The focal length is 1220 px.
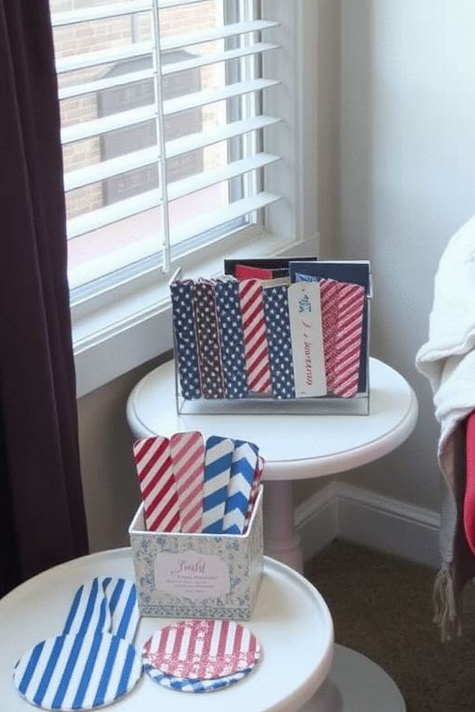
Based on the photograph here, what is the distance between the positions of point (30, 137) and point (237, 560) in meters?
0.57

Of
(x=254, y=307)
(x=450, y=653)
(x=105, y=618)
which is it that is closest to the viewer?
(x=105, y=618)

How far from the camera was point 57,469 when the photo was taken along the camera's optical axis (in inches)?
62.1

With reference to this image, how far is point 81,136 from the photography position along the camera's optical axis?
70.6 inches

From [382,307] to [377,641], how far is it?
0.65 m

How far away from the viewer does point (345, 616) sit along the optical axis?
2.35 m

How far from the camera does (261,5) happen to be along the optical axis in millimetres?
2206

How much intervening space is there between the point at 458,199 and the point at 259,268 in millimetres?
549

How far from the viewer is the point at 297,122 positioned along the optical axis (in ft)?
7.33

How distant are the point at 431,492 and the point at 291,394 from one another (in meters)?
0.75

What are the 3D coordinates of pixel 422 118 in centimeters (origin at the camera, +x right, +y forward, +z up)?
(34, 224, 44)

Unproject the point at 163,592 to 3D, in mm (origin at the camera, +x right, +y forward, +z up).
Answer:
(-88, 1470, -283)

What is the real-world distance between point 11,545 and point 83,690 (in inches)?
12.9

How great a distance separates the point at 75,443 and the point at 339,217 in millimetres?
967

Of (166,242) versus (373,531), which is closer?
(166,242)

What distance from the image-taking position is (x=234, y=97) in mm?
2175

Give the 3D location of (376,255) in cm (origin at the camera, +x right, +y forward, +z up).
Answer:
(28, 240, 20)

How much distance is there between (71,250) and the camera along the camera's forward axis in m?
1.96

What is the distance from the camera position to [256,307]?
177 centimetres

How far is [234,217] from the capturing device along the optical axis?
222 centimetres

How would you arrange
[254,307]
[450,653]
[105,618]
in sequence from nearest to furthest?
[105,618], [254,307], [450,653]

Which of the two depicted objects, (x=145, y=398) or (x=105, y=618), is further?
(x=145, y=398)

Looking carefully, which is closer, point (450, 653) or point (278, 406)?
point (278, 406)
